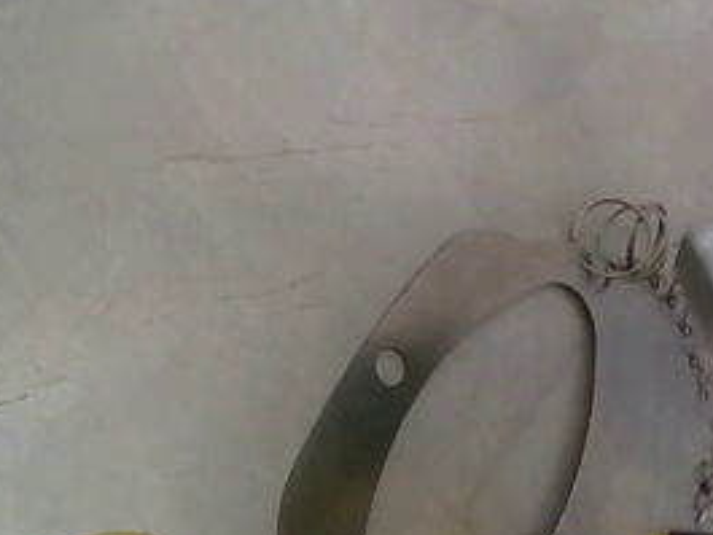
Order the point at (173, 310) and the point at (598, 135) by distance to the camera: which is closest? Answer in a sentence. Of the point at (173, 310) and the point at (598, 135), the shallower in depth is the point at (173, 310).
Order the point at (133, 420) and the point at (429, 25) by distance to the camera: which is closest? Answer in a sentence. Of the point at (133, 420) and the point at (429, 25), the shallower in depth is the point at (133, 420).
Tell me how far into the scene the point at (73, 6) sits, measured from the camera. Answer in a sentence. From where the picture was taken, the point at (73, 6) is about 22.8 cm away.
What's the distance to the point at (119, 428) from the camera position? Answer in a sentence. The range from the camera to the point at (119, 428) is 21.7 cm.
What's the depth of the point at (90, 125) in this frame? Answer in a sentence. From the viewpoint of this photo, the point at (90, 125) is 22.6 cm away.
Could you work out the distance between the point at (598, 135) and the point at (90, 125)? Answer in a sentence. distance from the point at (598, 135) to the point at (90, 125) is roughly 15.9 cm
